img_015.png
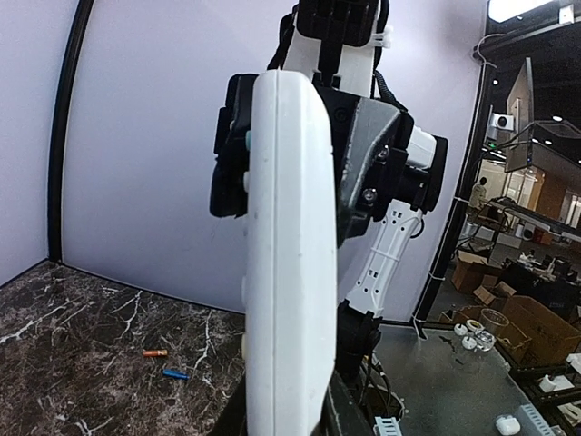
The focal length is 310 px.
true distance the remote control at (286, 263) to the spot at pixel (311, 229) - 0.9cm
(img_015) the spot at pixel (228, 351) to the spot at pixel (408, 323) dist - 49.8cm
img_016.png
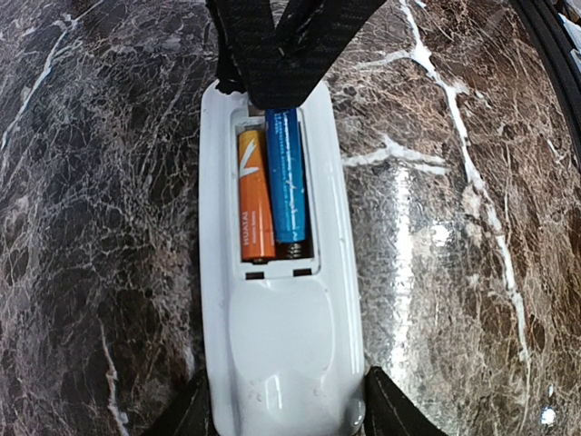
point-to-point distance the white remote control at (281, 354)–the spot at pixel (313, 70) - 7.7cm
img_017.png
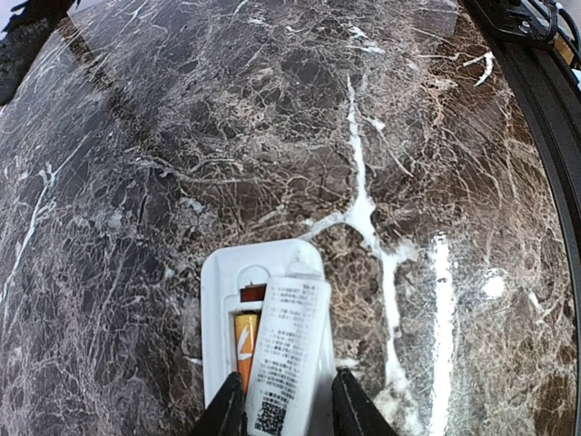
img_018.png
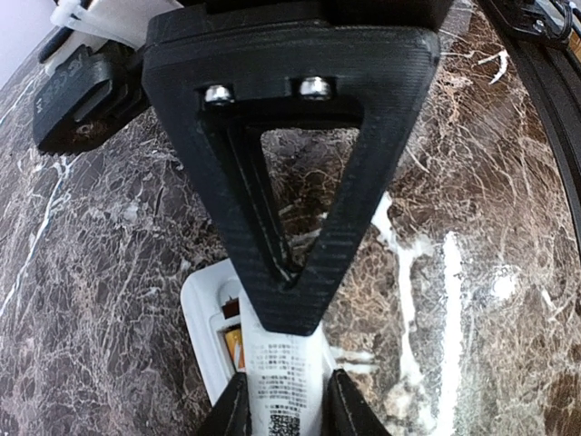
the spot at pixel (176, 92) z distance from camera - 6.3cm
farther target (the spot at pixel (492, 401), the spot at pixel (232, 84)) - the spot at pixel (492, 401)
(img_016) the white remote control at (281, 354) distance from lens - 8.1cm
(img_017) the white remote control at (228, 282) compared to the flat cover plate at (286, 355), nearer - the flat cover plate
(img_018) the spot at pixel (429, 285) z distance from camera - 11.9cm
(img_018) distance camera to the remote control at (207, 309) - 11.2cm
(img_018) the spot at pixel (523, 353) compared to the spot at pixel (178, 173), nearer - the spot at pixel (523, 353)
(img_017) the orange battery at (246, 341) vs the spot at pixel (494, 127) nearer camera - the orange battery at (246, 341)
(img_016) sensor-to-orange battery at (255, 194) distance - 9.5cm
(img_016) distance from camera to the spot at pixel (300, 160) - 9.7cm
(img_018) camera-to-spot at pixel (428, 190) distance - 13.8cm
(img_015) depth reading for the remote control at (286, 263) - 6.3cm
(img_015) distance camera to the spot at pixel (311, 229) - 6.6cm
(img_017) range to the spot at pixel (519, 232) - 12.1cm
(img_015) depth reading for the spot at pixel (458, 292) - 287.1cm
